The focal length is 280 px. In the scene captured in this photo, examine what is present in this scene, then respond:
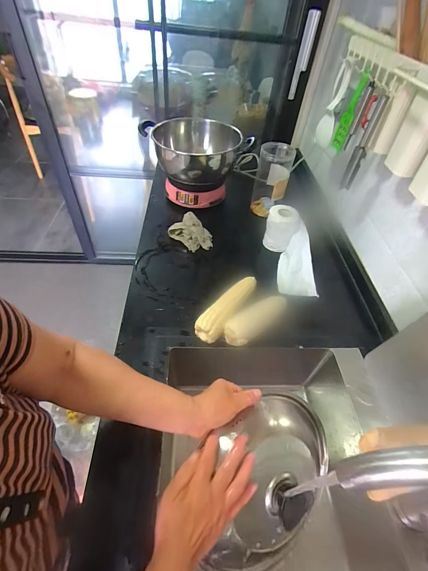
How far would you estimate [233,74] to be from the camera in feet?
3.679

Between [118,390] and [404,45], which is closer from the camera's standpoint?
[118,390]

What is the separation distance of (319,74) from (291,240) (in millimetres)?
746

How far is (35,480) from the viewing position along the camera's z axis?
268mm

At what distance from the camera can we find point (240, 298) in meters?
0.618

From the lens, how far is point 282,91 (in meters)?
1.151

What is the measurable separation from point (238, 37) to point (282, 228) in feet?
2.501

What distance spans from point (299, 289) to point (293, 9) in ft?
3.747

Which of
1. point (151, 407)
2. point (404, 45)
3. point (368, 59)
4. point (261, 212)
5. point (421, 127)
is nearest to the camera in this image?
point (151, 407)

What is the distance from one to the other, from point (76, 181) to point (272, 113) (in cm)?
99.0

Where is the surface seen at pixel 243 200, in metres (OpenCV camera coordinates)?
(0.109, -0.315, 1.050)

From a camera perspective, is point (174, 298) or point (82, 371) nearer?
point (82, 371)

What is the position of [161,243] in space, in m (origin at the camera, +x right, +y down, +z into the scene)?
(-0.150, -0.120, 0.809)

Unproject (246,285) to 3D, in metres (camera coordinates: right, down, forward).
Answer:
(0.078, -0.001, 0.675)

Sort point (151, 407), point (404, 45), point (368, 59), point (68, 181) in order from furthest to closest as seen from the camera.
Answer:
1. point (68, 181)
2. point (368, 59)
3. point (404, 45)
4. point (151, 407)

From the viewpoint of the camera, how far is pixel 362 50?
0.590 m

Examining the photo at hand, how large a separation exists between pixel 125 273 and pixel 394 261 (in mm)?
1413

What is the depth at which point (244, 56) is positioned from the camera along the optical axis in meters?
1.137

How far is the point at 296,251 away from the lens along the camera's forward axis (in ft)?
2.411

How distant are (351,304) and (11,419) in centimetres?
70.4

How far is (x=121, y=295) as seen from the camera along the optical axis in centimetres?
164.6

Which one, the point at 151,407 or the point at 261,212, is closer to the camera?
the point at 151,407

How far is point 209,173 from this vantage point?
0.830 m
